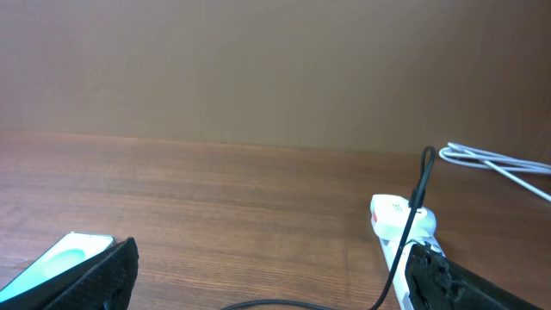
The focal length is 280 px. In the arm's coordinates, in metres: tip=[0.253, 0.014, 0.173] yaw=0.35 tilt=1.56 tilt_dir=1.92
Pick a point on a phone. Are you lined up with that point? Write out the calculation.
Phone: at (77, 246)
Spot straight below the gripper: below the picture
Offset right in the picture ≈ -0.232 m
Offset up in the picture ≈ 0.185 m
Picture right, in the arm's axes = (cos(yaw), sin(yaw)) = (cos(0.35), sin(0.35)) = (0.939, 0.343)
Picture up, in the arm's axes = (-sin(yaw), cos(yaw)) = (-0.343, 0.939)
Move = offset right * picture right + offset up * picture up = -0.232 * (0.939, 0.343) + 0.185 * (-0.343, 0.939) = (-0.281, 0.094) m
Goal = tip + move = (0.253, 0.014) + (-0.281, 0.094) = (-0.028, 0.108) m
Distance to move = sqrt((-0.281)^2 + 0.094^2) = 0.296 m
Lined up (within 0.02 m)? 0.296 >= 0.02, so no
